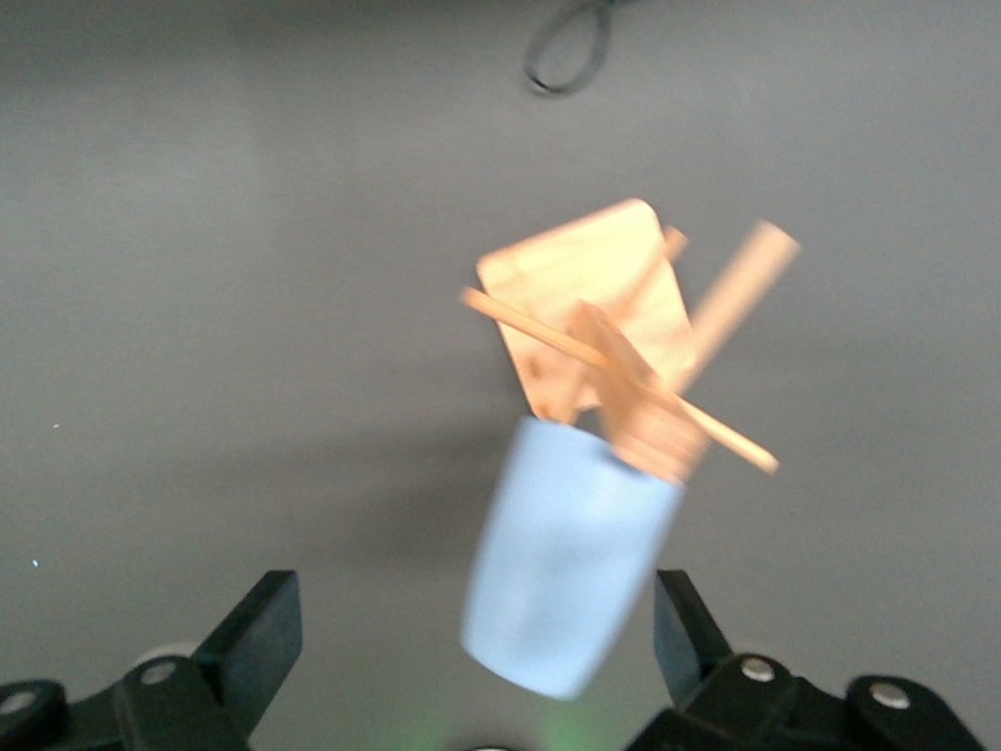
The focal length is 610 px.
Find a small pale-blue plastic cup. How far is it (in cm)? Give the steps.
Position in the image: (579, 523)
Opposite edges: (512, 681), (608, 444)
Span in pixels = sqrt((608 - 512)**2 + (681 - 444)**2) = 256 px
Actual span ~ 11.2 cm
Distance = focal length * actual span / span in pixels = 610 * 11.2 / 256 = 26.7 cm
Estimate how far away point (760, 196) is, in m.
0.527
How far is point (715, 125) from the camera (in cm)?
51.4
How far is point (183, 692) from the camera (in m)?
0.102
